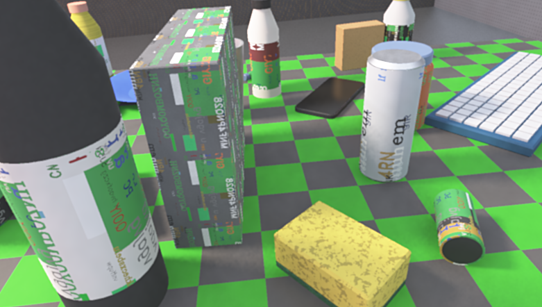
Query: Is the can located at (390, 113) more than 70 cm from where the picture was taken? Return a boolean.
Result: false
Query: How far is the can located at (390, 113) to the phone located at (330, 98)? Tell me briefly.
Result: Somewhere around 23.1 cm.
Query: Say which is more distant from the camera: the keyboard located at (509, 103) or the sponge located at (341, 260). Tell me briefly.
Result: The keyboard is further away.
